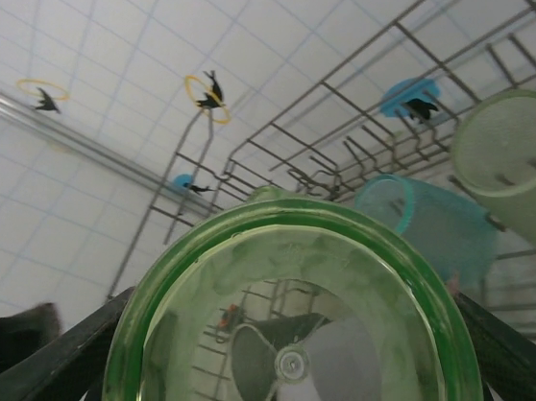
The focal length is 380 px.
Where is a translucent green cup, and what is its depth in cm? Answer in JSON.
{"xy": [297, 315], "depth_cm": 7.1}
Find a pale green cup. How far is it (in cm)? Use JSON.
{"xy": [528, 171], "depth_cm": 17.2}
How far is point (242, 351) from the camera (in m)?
0.07
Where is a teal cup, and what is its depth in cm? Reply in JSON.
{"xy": [430, 224], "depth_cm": 25.1}
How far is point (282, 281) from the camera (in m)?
0.07
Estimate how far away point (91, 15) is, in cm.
53.6
